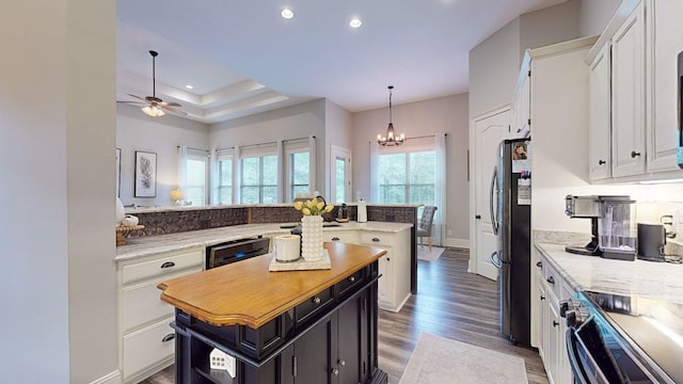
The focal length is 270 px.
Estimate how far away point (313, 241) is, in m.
1.53
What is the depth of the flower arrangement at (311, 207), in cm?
154.9
